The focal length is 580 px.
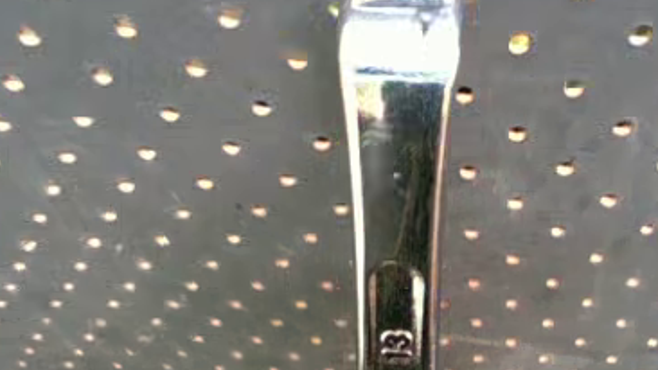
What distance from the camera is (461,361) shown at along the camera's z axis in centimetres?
23.7

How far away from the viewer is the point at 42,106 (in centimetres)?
17.0

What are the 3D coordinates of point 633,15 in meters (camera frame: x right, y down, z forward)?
(0.065, -0.036, 0.120)

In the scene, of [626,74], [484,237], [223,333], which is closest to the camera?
[626,74]

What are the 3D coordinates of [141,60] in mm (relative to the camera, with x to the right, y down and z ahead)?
(-47, -31, 152)

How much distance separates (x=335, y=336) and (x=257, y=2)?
0.146 meters

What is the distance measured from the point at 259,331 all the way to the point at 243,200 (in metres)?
0.080

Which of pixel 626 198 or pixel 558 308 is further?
pixel 558 308

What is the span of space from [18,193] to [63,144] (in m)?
0.034

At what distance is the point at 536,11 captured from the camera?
124 millimetres

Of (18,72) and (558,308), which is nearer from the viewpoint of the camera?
(18,72)

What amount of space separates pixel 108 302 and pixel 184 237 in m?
0.064

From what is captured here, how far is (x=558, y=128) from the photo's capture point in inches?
5.71

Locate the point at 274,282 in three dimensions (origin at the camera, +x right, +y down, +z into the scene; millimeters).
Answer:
(-20, 36, 215)

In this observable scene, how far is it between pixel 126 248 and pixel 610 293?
170 millimetres

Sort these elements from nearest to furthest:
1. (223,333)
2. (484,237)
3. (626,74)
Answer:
1. (626,74)
2. (484,237)
3. (223,333)

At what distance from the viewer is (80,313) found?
0.254 metres

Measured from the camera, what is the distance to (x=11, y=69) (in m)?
0.162

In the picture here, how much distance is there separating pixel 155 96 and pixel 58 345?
175 mm

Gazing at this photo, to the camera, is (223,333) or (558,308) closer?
(558,308)

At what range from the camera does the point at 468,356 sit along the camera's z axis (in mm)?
233

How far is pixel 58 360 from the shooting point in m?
0.291

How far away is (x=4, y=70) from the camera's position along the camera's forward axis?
16.2 centimetres
